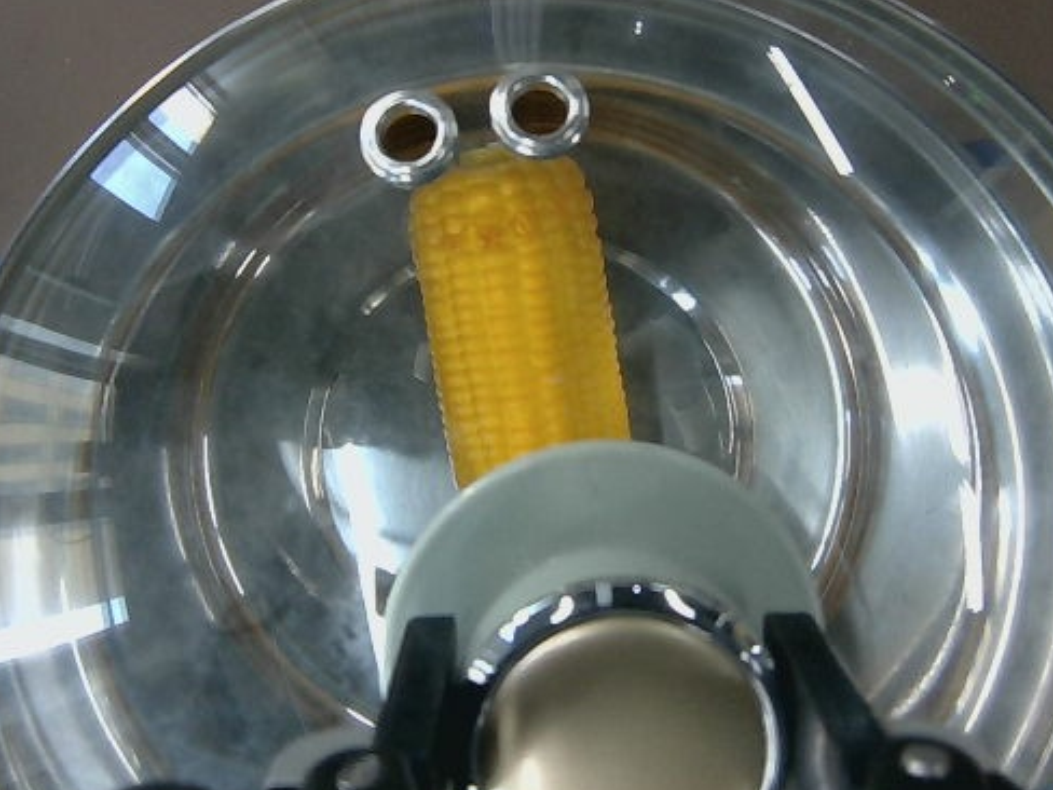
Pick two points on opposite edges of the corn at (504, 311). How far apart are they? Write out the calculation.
Physical size ≈ 4.4 cm
Edge pixels: (428, 325), (604, 293)
Apparent size = √((604 - 428)² + (325 - 293)²) = 179 px
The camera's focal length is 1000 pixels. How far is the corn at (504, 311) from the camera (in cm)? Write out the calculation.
Distance from the camera = focal length × physical size / apparent size = 1000 × 4.4 / 179 = 24.6 cm
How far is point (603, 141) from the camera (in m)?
0.244
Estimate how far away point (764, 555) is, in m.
0.154
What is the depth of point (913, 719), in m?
0.226
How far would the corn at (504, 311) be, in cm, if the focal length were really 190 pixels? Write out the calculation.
Distance from the camera = focal length × physical size / apparent size = 190 × 4.4 / 179 = 4.7 cm
